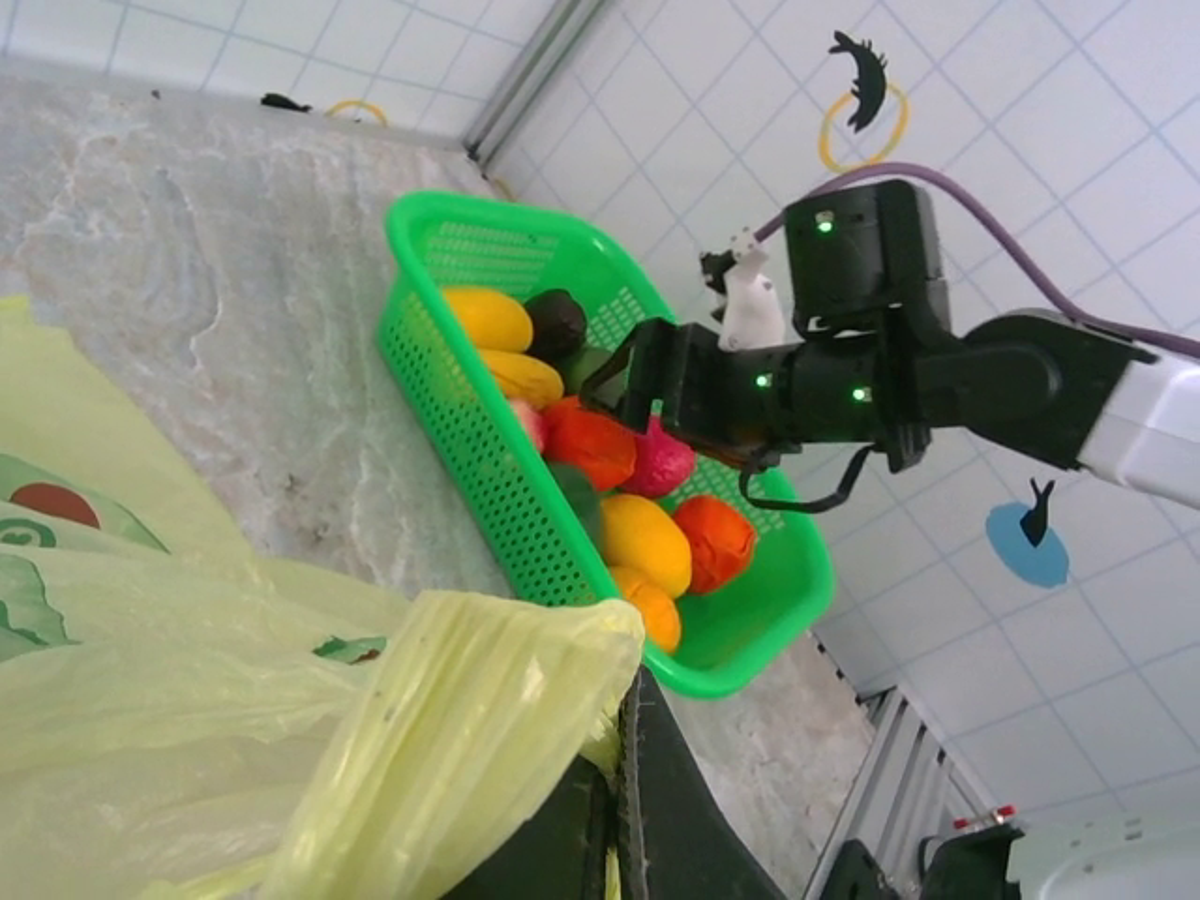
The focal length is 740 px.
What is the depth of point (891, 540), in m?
0.70
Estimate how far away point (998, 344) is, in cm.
31.7
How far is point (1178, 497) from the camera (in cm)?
29.7
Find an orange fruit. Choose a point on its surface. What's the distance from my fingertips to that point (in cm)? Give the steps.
Where the fingertips would meet: at (608, 706), depth: about 9.6 cm
Orange fruit: at (660, 617), depth: about 44.4 cm
Ahead = object depth - fingertip depth = 44.4 - 9.6 = 34.8 cm
Right of the fingertips: about 3.7 cm
Down from the fingertips: about 6.6 cm
Total distance = sqrt(ahead^2 + right^2 + down^2) = sqrt(34.8^2 + 3.7^2 + 6.6^2) = 35.6 cm
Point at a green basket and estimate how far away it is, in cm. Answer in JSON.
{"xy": [452, 239], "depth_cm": 52.7}
